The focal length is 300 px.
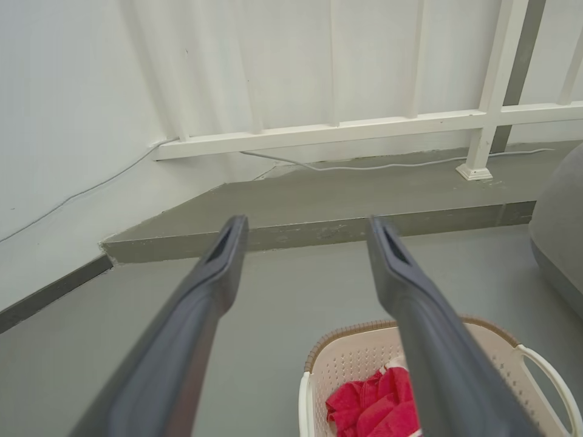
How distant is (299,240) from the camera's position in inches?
29.51

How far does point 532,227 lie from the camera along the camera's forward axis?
1.823ft

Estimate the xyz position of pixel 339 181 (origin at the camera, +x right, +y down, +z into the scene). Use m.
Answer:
(0.143, -0.110, 0.873)

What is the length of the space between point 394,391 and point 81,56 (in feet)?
2.643

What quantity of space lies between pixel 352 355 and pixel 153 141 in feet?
2.144

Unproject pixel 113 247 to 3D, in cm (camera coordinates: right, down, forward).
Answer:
(-45.2, 7.3, 75.1)

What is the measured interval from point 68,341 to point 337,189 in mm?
721

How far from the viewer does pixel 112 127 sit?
65.1cm

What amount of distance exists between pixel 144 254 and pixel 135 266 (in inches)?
1.70

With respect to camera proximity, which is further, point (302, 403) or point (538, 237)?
point (538, 237)

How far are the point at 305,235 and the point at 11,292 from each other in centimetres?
67.2

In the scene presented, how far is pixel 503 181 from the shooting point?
0.789m

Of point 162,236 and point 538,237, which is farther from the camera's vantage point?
point 162,236

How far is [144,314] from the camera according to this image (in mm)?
644

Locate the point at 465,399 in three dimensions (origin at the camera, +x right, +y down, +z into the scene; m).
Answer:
(0.030, 0.031, 0.050)

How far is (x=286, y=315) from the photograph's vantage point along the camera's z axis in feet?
1.998

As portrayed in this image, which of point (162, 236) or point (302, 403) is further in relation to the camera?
point (162, 236)

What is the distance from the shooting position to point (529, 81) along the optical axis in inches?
33.42

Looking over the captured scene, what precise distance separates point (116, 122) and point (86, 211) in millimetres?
220

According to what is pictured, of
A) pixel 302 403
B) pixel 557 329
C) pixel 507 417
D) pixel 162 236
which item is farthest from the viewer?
pixel 162 236

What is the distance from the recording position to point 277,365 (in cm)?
52.8

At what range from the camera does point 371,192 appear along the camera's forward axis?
2.660ft

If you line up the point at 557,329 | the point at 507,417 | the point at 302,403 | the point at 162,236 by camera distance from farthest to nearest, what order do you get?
the point at 162,236 → the point at 557,329 → the point at 302,403 → the point at 507,417
